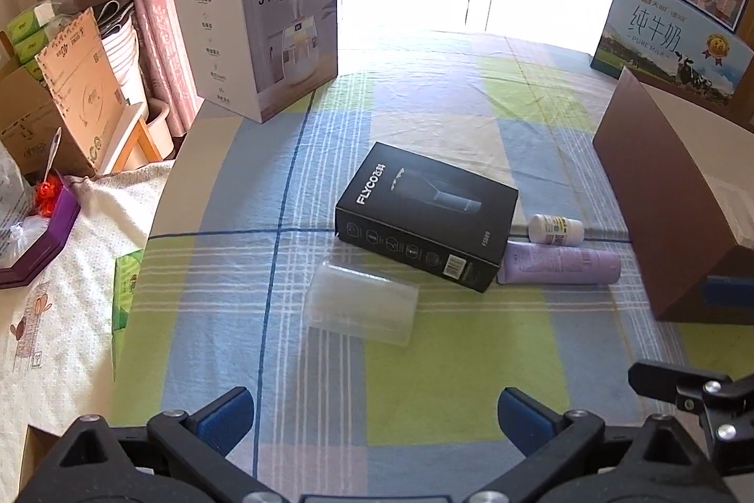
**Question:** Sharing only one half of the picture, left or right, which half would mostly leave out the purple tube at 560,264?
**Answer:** left

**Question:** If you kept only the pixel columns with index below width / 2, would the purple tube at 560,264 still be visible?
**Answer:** no

